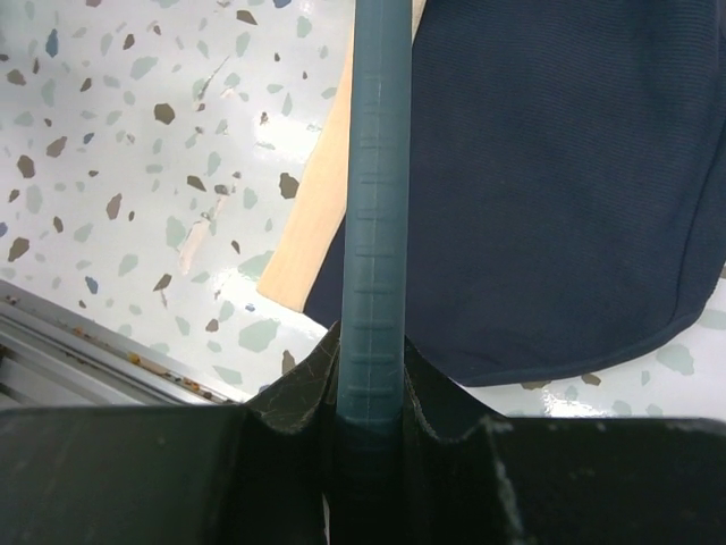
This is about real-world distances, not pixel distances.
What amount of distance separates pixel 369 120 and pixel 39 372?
0.390m

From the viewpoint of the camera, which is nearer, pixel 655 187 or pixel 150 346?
pixel 655 187

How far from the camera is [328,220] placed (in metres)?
0.291

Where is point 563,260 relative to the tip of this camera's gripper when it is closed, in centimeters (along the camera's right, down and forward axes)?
(10.8, -2.8, 10.0)

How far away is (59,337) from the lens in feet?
1.152

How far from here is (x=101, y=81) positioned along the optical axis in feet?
1.107

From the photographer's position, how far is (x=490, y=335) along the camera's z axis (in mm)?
258

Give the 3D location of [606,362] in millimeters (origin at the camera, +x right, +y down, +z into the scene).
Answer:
(128, 46, 243)

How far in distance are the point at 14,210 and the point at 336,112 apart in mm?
284

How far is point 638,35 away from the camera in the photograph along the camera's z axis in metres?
0.231

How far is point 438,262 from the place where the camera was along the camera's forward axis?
266 millimetres

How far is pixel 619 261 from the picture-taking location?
0.239 metres

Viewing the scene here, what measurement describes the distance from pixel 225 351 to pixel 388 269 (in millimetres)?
252

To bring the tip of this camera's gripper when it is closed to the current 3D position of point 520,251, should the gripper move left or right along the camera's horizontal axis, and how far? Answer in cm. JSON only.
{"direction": "right", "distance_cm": 8.6}

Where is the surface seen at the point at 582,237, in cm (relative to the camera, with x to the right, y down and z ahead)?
(11.6, -2.3, 24.5)

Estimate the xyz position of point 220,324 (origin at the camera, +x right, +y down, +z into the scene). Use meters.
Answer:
(-0.106, 0.031, 0.313)

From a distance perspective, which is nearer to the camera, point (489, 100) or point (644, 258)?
point (644, 258)

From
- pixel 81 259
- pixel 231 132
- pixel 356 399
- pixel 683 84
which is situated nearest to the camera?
pixel 356 399

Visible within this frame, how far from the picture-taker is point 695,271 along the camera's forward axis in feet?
0.751

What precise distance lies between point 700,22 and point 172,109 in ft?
1.066

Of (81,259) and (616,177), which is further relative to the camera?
(81,259)

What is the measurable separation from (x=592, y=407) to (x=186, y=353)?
10.57 inches

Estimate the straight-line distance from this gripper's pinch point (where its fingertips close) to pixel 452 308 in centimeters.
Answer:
12.4

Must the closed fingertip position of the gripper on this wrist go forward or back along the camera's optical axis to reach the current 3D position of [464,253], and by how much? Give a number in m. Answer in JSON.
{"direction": "forward", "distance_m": 0.114}

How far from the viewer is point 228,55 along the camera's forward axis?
309 millimetres

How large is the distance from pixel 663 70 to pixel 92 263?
0.395m

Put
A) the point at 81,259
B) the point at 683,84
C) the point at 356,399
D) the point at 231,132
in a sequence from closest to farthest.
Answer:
1. the point at 356,399
2. the point at 683,84
3. the point at 231,132
4. the point at 81,259
